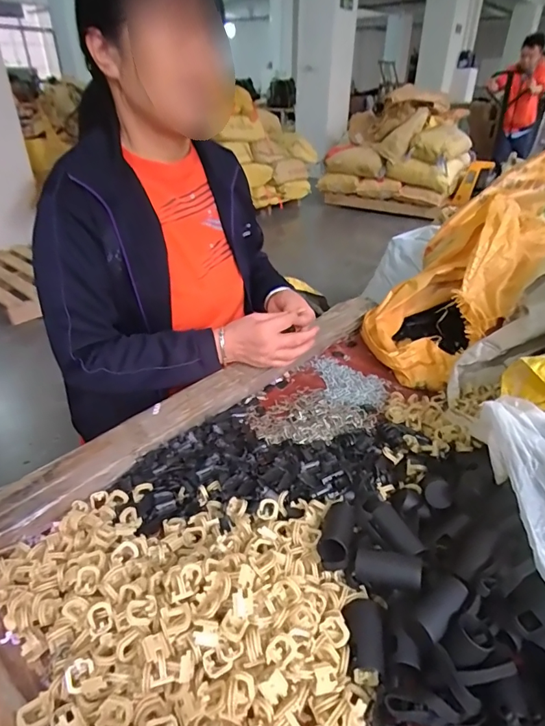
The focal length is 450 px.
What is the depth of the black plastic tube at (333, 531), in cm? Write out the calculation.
Edge pixels: (343, 501), (331, 570)
True size ~ 7.4 cm
Size in pixels = sqrt((343 - 331)**2 + (570 - 501)**2) = 70 px
Distance from the camera = focal length * true size / size in pixels = 450 * 7.4 / 70 = 47.6 cm
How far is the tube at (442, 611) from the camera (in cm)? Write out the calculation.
Edge pixels: (458, 578), (426, 631)
True size ~ 5.6 cm
Size in pixels = sqrt((458 - 426)**2 + (631 - 578)**2) = 62 px
Distance from the camera = focal length * true size / size in pixels = 450 * 5.6 / 62 = 40.6 cm
